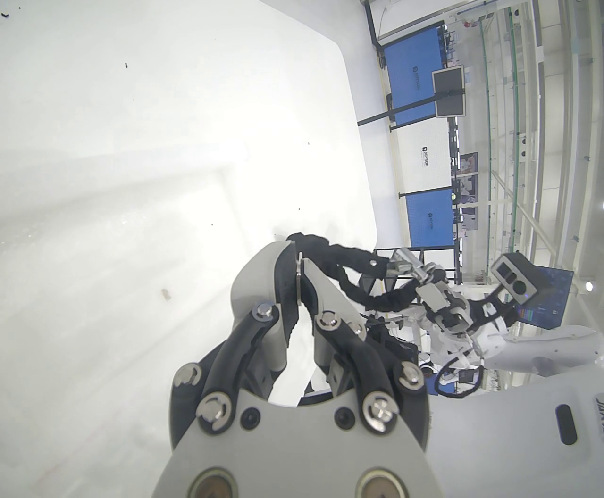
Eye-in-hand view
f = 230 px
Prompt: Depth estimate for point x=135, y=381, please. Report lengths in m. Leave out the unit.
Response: 0.18

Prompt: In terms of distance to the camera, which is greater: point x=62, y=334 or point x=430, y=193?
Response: point x=430, y=193

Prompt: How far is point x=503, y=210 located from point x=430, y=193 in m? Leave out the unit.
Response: 2.71

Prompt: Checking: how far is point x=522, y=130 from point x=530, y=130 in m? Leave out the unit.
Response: 0.16

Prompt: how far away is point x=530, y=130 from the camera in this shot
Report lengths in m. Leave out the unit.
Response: 4.08

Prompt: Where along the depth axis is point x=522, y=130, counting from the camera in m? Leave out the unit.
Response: 4.20

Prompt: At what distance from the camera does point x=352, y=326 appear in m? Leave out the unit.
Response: 0.09

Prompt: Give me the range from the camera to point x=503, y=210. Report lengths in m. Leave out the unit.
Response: 4.93

